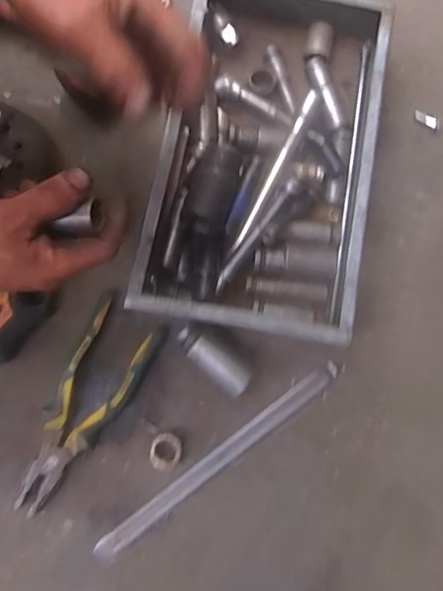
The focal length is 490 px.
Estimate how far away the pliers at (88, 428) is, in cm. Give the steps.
Opposite edges: (114, 292), (29, 517)
Real size across the line of sight ≈ 22.5 cm
Size in the image = √((114 - 29)² + (517 - 292)²) = 241 px
Depth = focal length × real size / size in the image = 490 × 22.5 / 241 = 45.7 cm
